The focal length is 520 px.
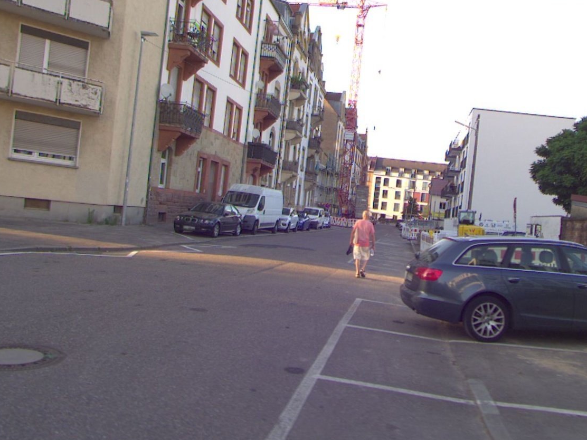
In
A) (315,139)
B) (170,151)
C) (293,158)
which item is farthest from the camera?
(315,139)

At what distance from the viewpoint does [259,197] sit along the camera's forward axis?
26.9 meters

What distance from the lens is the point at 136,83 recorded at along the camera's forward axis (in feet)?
70.5

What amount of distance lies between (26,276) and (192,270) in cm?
315

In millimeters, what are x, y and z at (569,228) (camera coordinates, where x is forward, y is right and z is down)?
(17889, 10044, 311)

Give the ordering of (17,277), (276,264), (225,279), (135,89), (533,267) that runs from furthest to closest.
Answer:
(135,89) → (276,264) → (225,279) → (17,277) → (533,267)

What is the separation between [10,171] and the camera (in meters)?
19.0

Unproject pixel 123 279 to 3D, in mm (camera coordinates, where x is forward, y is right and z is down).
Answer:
(9186, -2809, 971)

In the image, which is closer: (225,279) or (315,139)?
(225,279)

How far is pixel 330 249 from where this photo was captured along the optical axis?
2141 cm

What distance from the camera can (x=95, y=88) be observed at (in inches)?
749

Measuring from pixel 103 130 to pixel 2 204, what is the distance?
13.5 ft

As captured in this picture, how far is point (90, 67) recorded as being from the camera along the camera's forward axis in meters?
20.0

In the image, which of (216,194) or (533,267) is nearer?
(533,267)

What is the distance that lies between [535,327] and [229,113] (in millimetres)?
28141

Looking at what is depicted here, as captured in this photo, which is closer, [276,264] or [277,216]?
[276,264]

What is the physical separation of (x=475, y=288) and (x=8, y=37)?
59.1 ft

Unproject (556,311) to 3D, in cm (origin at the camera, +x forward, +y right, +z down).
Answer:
(686, 365, 122)

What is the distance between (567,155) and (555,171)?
1.37 meters

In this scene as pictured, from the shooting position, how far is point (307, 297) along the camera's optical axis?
30.8 ft

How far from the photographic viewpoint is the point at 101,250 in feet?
46.1

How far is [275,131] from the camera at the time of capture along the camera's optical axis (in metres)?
43.5

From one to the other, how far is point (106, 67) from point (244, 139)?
15.9 m
